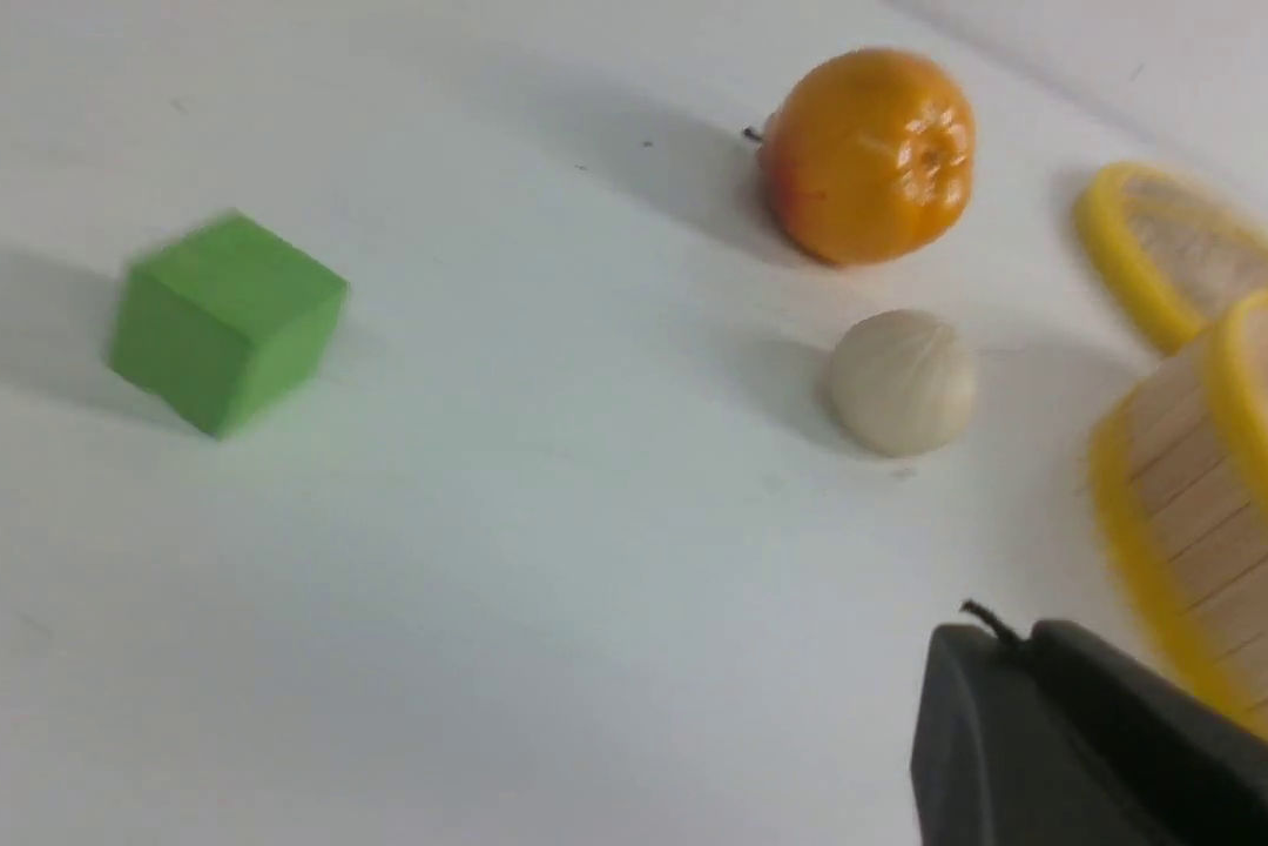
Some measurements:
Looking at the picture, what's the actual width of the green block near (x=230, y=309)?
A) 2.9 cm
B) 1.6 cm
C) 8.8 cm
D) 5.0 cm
D
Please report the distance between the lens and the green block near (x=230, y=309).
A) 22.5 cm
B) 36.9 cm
A
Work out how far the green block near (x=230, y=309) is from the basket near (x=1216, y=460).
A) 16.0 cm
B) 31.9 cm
B
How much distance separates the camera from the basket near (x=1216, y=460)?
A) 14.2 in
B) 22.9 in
A
